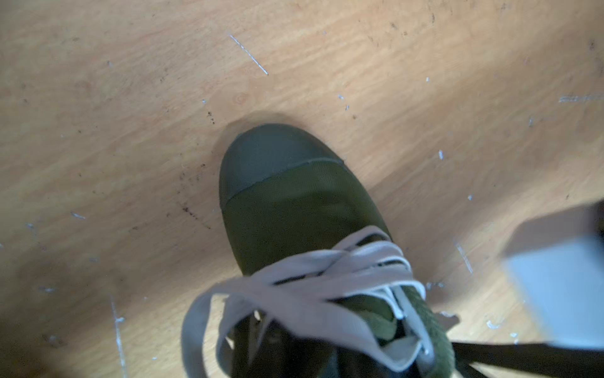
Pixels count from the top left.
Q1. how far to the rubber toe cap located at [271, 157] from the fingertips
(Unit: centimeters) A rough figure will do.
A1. 10

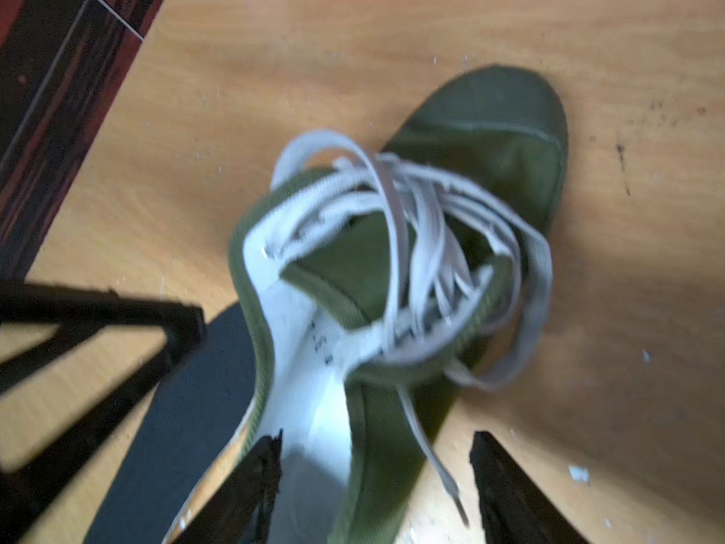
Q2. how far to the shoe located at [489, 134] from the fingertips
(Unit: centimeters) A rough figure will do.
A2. 15

